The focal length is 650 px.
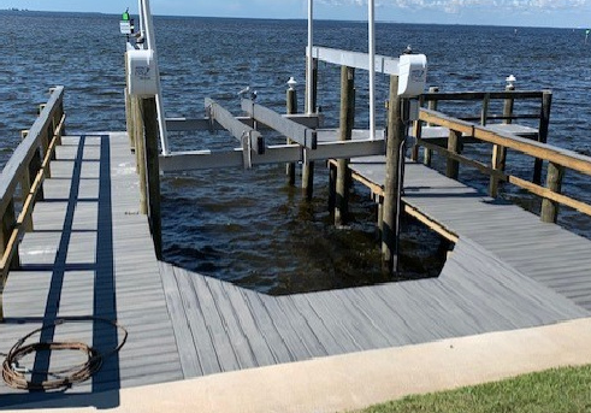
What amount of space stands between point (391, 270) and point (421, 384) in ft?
17.3

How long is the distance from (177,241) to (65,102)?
57.5ft

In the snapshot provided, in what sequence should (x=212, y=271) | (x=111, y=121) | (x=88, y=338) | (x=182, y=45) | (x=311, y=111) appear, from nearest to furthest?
(x=88, y=338), (x=212, y=271), (x=311, y=111), (x=111, y=121), (x=182, y=45)

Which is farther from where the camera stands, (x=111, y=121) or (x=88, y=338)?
(x=111, y=121)

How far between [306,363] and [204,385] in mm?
837

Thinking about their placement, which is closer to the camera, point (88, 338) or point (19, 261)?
point (88, 338)

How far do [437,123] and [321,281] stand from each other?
133 inches

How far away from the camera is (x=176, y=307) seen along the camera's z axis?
245 inches

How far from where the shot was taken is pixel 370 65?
10559 millimetres

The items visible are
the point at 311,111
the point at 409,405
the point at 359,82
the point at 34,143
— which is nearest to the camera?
the point at 409,405

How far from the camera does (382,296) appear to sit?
658cm

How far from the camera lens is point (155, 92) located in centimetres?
808

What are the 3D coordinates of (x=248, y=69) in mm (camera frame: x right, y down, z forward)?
(-3262, -9581, 45973)

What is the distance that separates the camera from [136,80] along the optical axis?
7798 millimetres

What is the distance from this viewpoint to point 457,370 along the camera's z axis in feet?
16.4

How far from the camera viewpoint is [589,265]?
7.37 metres

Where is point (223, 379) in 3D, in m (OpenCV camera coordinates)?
(-0.54, 1.30, 4.90)

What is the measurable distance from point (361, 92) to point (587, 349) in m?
28.0

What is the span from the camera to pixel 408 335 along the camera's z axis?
5.72 m

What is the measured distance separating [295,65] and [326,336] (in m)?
45.1

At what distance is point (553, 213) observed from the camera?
8.93 metres

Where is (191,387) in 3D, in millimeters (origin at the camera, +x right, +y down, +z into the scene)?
(-758, 1324, 4802)

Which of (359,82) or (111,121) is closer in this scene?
(111,121)
